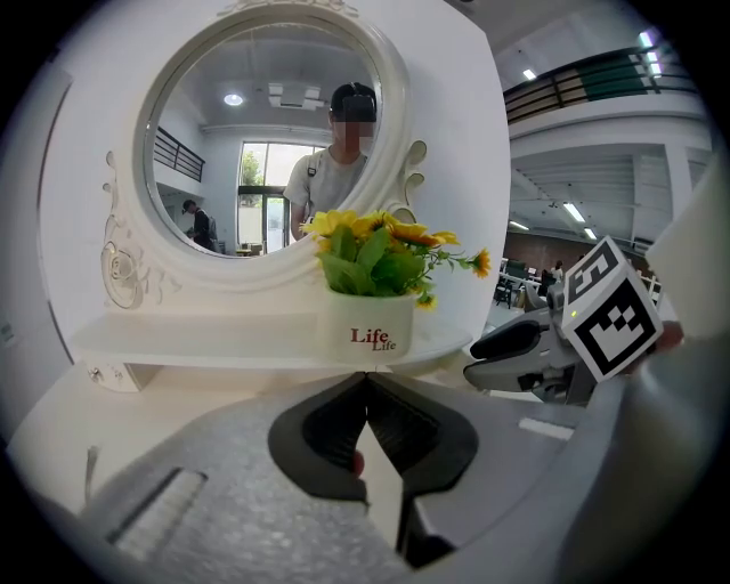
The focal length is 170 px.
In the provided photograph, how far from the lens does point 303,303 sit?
0.926ft

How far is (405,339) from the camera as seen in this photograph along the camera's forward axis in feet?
0.628

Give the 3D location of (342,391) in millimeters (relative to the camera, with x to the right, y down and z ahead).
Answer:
(-11, 52, 81)

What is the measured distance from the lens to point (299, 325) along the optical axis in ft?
0.844

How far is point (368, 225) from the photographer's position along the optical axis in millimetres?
169

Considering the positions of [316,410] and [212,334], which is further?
[212,334]

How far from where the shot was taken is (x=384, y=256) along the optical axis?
158mm

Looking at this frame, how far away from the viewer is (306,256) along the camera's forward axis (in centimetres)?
24.7

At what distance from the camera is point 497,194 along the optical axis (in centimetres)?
36.8

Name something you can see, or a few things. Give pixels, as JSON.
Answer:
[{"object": "oval white-framed mirror", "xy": [269, 137]}]

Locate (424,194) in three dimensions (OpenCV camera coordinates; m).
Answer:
(0.115, -0.180, 0.286)

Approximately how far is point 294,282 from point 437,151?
0.363m

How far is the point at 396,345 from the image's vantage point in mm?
186

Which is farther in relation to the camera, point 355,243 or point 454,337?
point 454,337

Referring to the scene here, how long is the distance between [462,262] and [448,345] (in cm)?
12.7

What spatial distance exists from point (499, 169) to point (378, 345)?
566mm

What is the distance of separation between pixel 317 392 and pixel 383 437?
51 mm

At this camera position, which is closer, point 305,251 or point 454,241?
point 454,241
